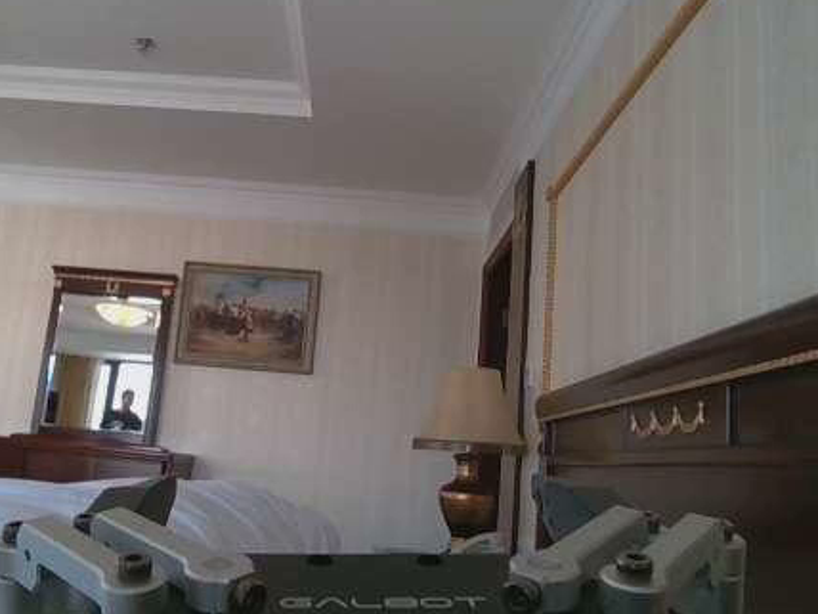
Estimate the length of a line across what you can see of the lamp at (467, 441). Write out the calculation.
Real span: about 55.4 cm
Opposite edges: (445, 377), (494, 518)
Span in the image = sqrt((494 - 445)^2 + (518 - 377)^2) = 149 px
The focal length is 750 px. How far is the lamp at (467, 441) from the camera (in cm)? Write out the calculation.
Distance = focal length * real span / span in the image = 750 * 55.4 / 149 = 278.9 cm
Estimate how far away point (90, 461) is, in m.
3.71
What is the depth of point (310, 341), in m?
4.26
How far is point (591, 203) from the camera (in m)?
2.27
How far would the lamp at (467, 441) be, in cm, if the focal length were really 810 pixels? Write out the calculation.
Distance = focal length * real span / span in the image = 810 * 55.4 / 149 = 301.2 cm
